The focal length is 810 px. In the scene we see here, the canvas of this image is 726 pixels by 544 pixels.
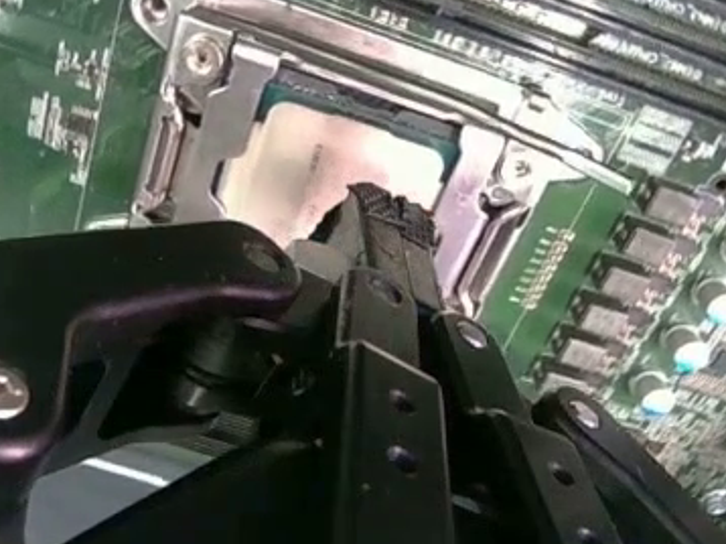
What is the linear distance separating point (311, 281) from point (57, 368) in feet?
0.180

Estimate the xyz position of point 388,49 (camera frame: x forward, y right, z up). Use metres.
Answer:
(0.162, 0.005, 0.045)

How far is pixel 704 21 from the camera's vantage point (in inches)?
6.26

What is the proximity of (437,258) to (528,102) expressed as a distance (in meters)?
0.040

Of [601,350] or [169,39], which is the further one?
[601,350]

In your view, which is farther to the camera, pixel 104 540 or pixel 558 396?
pixel 558 396

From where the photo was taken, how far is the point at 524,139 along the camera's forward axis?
0.560 feet

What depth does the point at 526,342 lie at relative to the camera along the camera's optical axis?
0.655 feet

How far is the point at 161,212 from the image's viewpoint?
0.600ft

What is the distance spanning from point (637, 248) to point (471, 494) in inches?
3.93

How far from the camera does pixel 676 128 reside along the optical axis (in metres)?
0.172

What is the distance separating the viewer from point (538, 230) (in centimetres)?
18.4

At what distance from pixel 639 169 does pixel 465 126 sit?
40 mm

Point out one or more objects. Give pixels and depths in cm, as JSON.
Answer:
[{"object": "cpu cover", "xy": [205, 124], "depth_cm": 16.6}]

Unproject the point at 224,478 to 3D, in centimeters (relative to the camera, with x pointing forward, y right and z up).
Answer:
(7.8, -1.4, -2.0)

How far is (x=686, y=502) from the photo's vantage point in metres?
0.109

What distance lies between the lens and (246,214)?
175 mm

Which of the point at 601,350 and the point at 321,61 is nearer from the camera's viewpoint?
the point at 321,61
